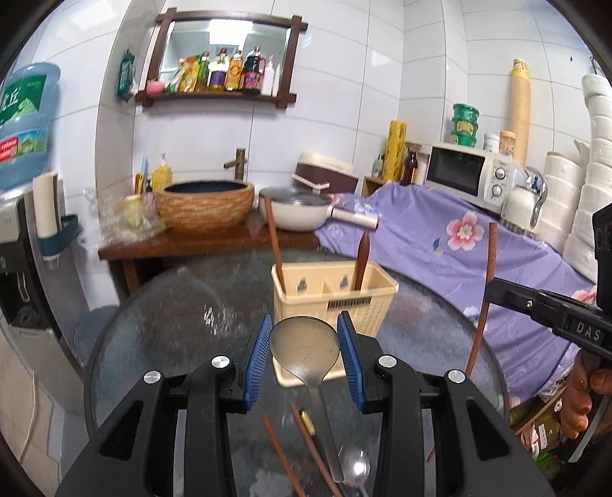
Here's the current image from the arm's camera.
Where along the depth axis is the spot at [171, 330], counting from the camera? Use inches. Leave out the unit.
13.9

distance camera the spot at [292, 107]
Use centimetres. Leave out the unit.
101.4

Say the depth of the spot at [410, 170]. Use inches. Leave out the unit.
41.1

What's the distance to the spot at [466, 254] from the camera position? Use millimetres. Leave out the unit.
718

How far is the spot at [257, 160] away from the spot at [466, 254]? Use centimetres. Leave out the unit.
102.0

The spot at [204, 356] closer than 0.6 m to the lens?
Yes.

